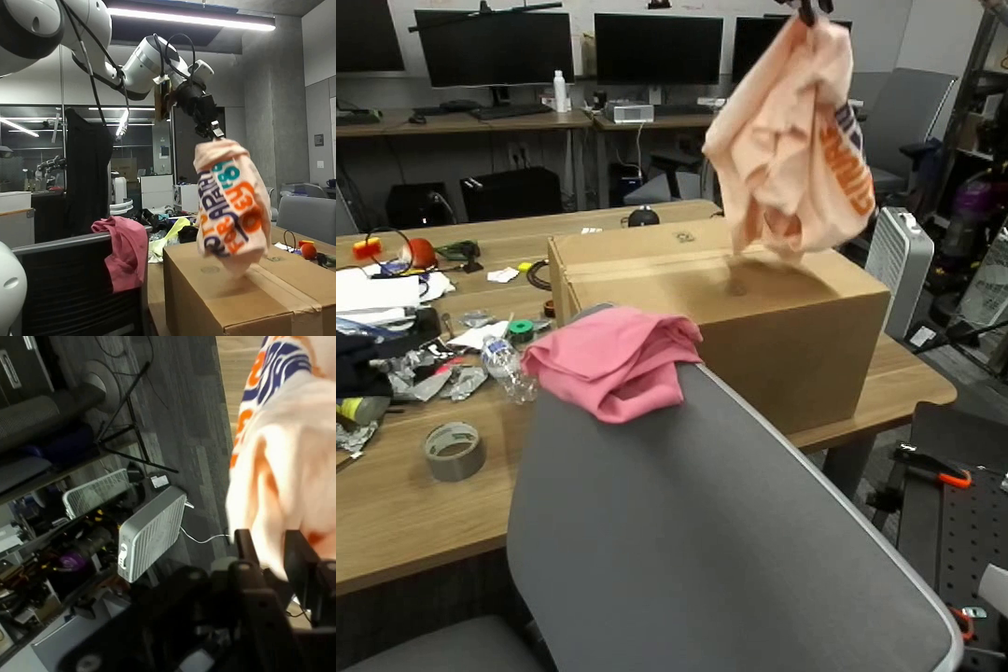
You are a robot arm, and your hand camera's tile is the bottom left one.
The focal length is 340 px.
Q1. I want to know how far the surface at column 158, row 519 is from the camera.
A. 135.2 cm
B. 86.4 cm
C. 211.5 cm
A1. C.

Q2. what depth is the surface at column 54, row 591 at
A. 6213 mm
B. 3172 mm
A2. B.

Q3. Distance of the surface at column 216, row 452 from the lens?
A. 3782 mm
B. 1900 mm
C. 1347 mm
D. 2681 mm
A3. B.

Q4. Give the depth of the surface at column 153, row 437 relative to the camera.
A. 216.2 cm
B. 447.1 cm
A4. A.

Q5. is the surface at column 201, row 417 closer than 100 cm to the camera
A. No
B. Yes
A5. A.

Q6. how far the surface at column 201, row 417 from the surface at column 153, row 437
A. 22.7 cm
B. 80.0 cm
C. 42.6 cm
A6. C.

